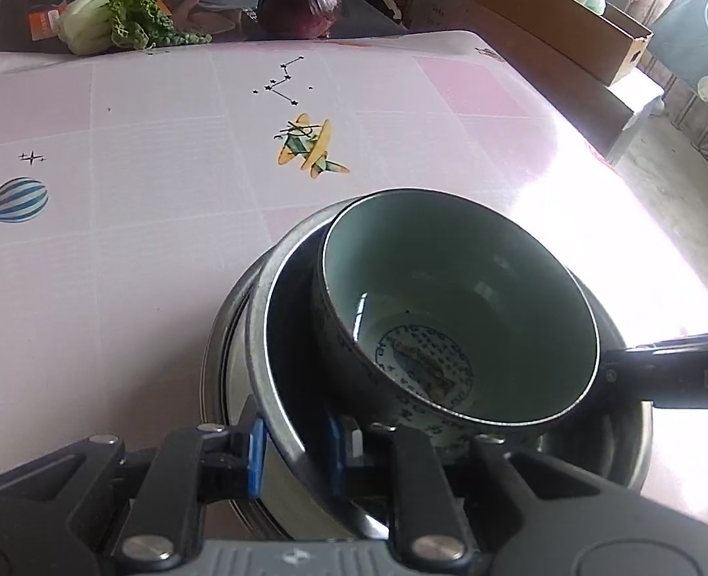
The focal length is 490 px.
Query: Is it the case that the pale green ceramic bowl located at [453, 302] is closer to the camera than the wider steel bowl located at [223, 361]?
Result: No
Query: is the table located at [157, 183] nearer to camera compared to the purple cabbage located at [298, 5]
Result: Yes
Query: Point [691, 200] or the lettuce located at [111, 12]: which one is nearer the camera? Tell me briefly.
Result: Pretty sure it's the lettuce located at [111, 12].
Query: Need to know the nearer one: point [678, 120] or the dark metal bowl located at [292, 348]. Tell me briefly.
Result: the dark metal bowl located at [292, 348]
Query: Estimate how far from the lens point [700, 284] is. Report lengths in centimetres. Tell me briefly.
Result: It's about 38.9 centimetres away.
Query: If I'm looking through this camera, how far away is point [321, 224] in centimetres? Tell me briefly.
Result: 18.0 centimetres or so.
